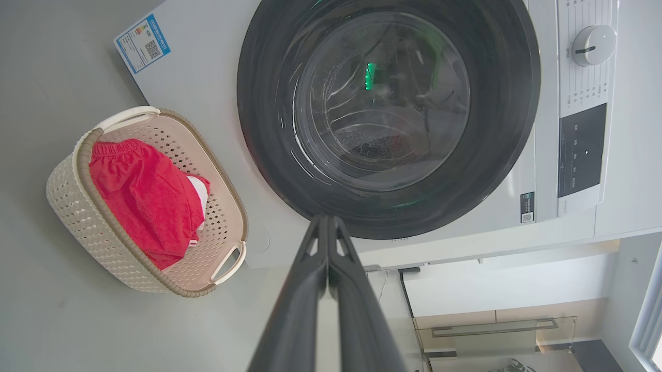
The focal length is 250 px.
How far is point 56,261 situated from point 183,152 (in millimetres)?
235

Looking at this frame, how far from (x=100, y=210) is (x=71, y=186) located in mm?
42

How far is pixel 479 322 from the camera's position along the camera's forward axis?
11.204 feet

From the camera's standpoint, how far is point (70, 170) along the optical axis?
10.46 inches

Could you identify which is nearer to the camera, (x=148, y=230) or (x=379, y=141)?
(x=148, y=230)

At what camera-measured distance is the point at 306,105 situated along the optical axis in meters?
0.47

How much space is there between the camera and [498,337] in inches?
134.72

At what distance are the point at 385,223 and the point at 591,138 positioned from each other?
0.35 metres

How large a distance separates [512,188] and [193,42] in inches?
23.99

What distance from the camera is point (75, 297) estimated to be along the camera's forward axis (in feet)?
1.11

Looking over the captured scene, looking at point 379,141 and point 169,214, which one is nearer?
point 169,214

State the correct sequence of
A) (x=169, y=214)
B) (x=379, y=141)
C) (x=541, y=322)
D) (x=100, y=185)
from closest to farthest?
(x=100, y=185) < (x=169, y=214) < (x=379, y=141) < (x=541, y=322)

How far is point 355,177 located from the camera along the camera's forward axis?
51.0cm

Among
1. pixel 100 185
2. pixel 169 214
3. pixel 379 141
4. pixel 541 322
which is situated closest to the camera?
pixel 100 185

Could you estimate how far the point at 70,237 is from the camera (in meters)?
0.35

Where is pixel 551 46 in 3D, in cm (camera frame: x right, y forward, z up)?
(29.7, 32.6, 20.8)

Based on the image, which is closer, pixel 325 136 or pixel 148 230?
pixel 148 230

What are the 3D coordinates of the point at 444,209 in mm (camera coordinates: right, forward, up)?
(201, 450, -18)

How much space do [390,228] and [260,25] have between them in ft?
1.31

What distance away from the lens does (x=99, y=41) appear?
0.46m

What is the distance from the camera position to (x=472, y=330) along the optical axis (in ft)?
11.41

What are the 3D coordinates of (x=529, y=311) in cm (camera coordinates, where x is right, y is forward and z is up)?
(251.9, 313.4, -143.0)

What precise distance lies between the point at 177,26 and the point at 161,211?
0.31 m
